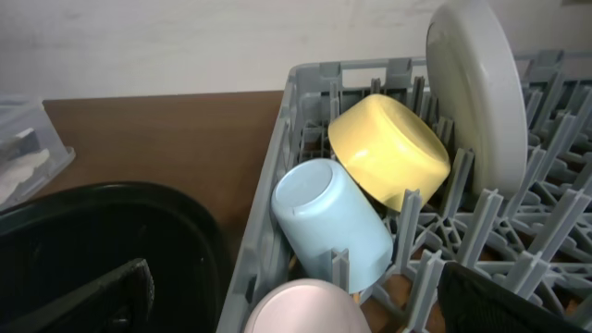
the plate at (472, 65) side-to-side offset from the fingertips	5 inches right
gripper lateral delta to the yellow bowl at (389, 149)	3 inches right
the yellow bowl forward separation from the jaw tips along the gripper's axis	6 inches
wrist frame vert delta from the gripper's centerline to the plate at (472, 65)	2 inches up
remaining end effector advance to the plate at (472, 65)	5 inches
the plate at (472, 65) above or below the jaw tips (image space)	above
